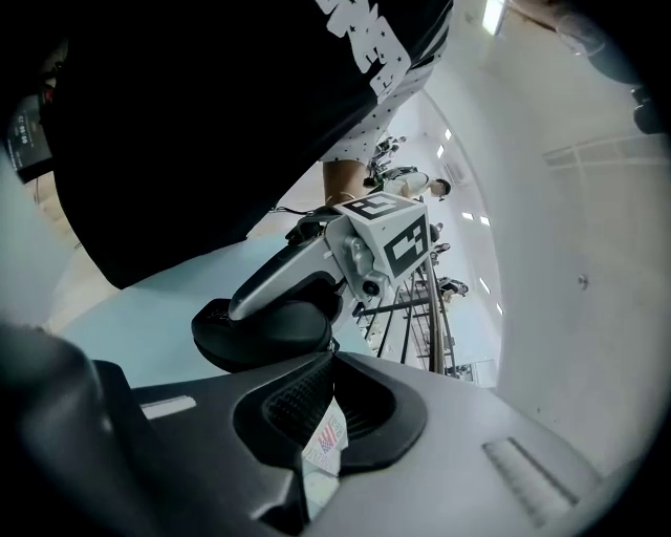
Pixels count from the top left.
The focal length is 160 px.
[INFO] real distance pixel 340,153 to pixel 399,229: 18.8 centimeters.
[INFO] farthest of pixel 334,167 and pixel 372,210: Pixel 334,167.
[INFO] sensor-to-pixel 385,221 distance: 11.8 centimeters.
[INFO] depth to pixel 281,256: 13.0 centimeters.
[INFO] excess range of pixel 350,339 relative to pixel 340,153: 35.4 centimeters.
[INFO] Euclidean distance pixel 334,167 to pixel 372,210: 16.2 centimeters.
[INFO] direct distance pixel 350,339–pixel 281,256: 52.8 centimeters.
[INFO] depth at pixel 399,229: 12.8 centimeters.
